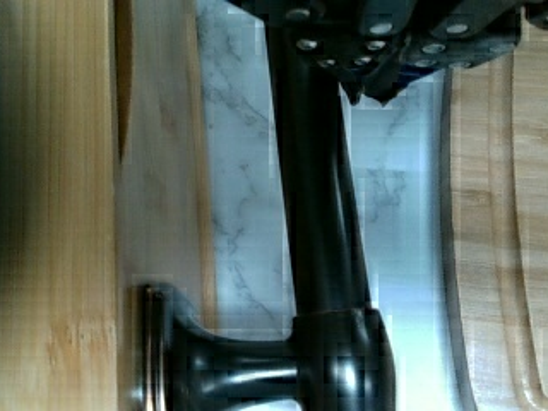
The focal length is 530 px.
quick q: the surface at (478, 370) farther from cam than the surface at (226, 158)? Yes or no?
no

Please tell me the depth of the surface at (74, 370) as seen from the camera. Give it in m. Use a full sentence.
From the viewpoint of this photo, the surface at (74, 370) is 0.103 m away.

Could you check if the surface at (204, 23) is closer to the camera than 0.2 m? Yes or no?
no

